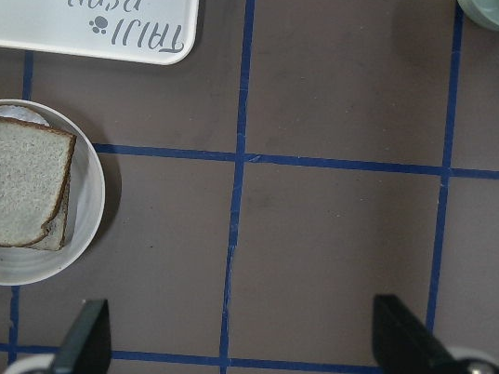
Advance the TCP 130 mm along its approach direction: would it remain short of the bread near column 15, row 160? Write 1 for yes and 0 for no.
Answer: 1
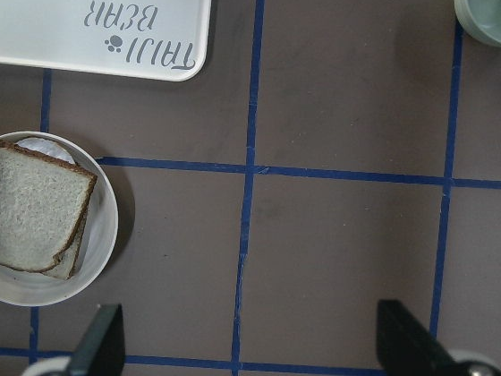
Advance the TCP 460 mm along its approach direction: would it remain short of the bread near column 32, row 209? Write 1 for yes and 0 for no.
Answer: 0
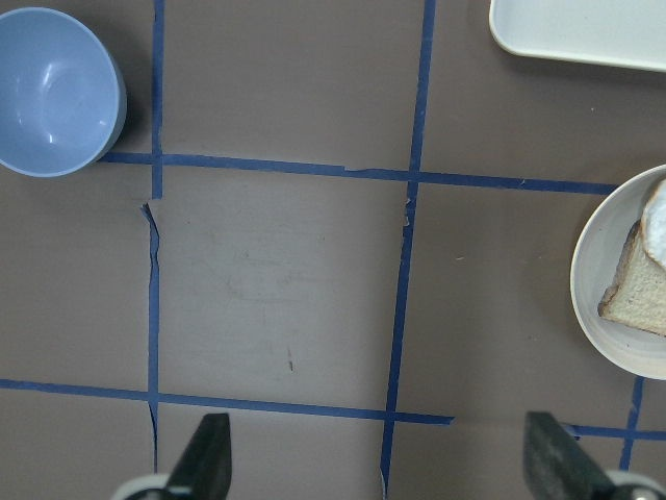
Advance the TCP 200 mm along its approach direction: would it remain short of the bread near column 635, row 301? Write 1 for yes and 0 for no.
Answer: 1
